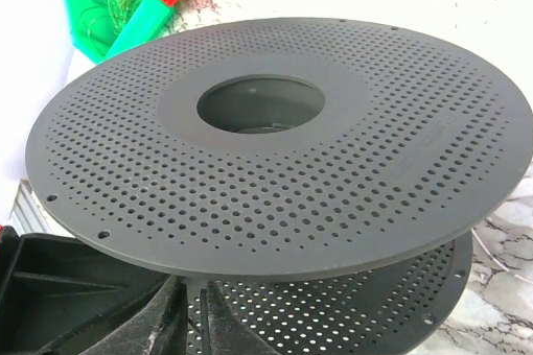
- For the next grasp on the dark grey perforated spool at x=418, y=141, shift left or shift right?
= right
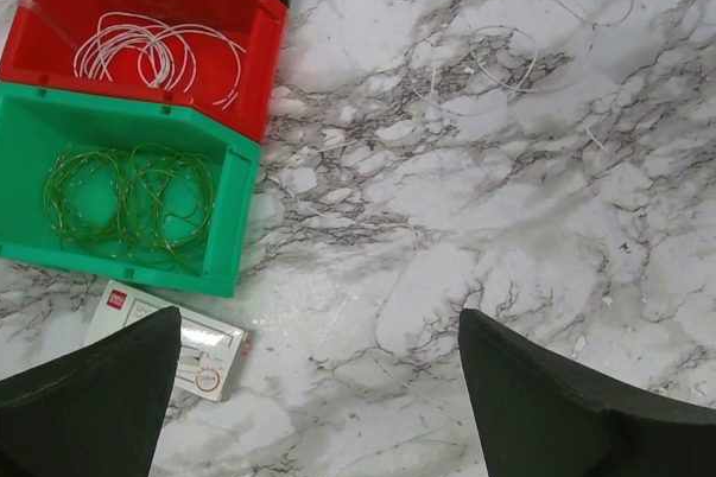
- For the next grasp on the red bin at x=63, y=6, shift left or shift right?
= left
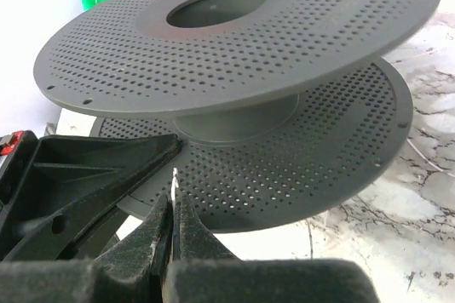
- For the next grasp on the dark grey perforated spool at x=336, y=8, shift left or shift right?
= right
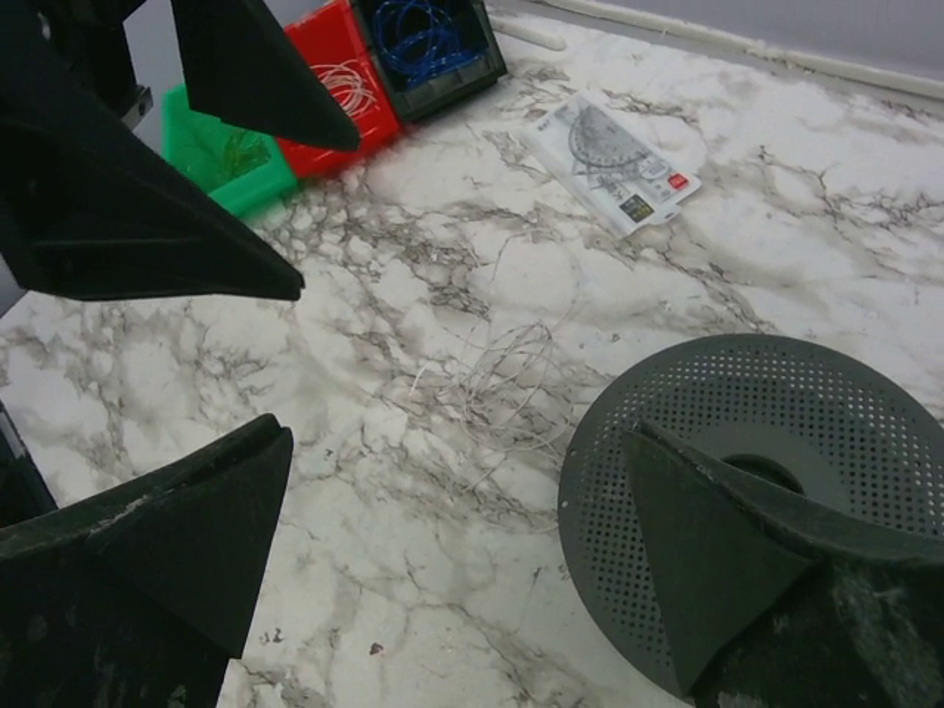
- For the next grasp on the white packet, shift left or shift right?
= right
